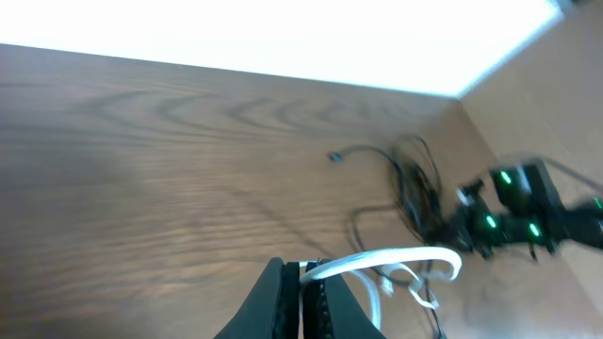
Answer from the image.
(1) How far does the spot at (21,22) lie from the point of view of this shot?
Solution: 36.6 centimetres
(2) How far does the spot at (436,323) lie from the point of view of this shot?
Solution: 50.9 centimetres
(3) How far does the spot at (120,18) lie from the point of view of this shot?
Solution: 40.5 centimetres
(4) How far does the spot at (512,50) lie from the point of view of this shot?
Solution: 93.9 centimetres
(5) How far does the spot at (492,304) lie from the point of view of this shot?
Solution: 60.8 centimetres
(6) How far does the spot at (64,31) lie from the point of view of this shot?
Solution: 39.4 centimetres
